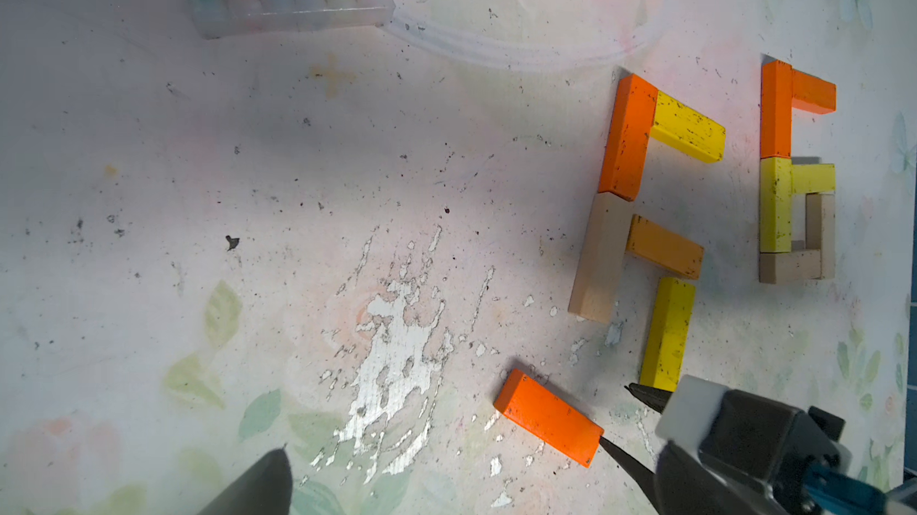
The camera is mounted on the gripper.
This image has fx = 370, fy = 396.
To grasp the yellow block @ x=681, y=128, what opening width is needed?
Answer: 0.04 m
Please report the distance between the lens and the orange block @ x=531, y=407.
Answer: 0.25 m
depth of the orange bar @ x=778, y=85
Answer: 0.37 m
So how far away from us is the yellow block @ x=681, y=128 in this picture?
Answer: 0.31 m
